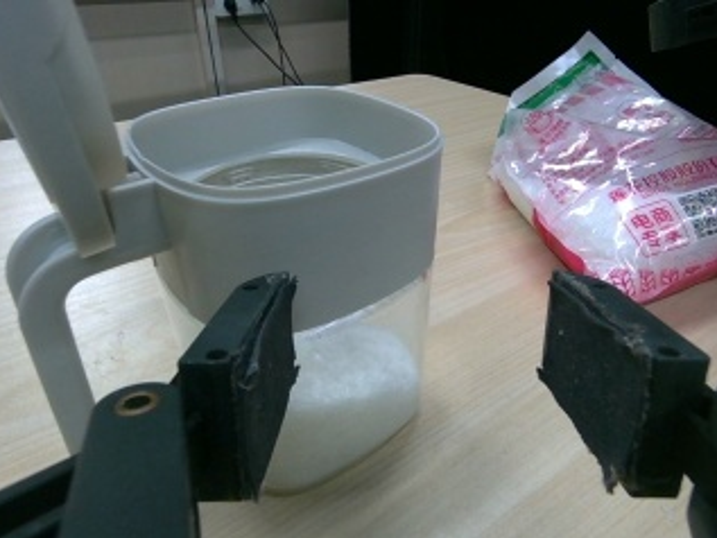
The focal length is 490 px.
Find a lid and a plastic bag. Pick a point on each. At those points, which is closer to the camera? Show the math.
Lid: pixel (23, 35), depth ≈ 6.0 cm
Plastic bag: pixel (650, 204), depth ≈ 22.9 cm
Depths: 6.0 < 22.9
Answer: lid
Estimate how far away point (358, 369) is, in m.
0.14
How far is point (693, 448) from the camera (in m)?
0.07
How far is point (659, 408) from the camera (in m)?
0.07
